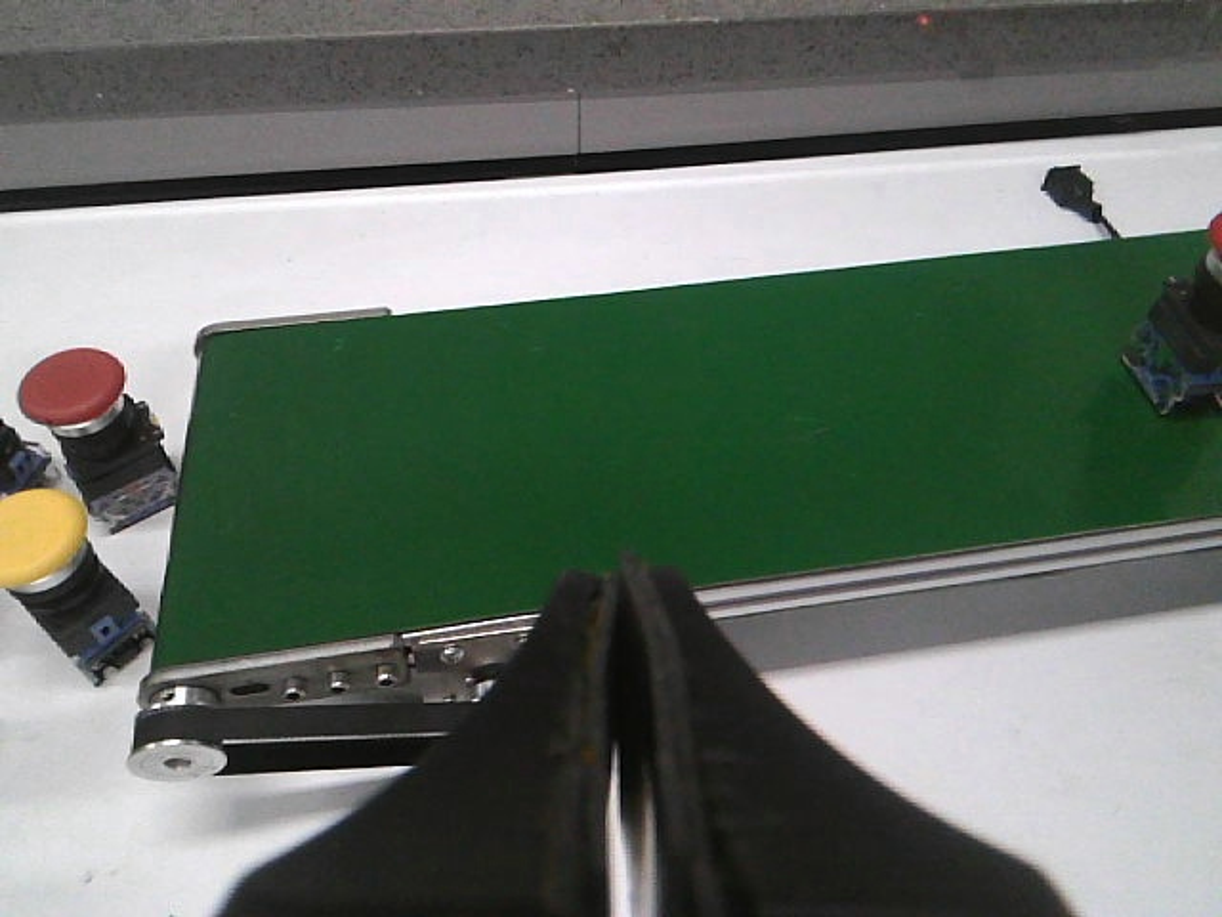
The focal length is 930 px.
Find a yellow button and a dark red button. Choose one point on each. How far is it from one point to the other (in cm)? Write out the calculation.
Yellow button: pixel (44, 524), depth ≈ 32.0 cm
Dark red button: pixel (73, 386), depth ≈ 36.0 cm
Gap in the image plane ≈ 5.0 cm
Depth gap = 36.0 - 32.0 = 4.0 cm
Straight-line distance = √(gap in the image plane² + depth gap²) = √(5.0² + 4.0²) = 6.4 cm
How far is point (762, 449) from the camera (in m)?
0.35
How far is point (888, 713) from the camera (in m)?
0.36
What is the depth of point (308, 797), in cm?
33.7
